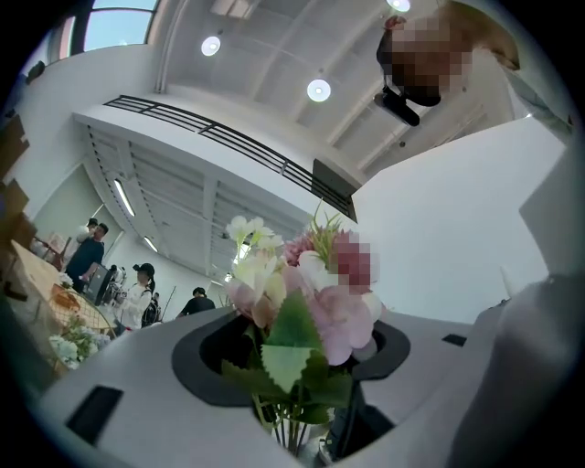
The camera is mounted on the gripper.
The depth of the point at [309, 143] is 3.3 m.
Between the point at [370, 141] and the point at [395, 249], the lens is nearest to the point at [395, 249].
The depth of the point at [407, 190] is 1.7 m.
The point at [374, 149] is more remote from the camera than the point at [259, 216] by 1.8 m.
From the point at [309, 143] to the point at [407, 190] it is 2.8 m.
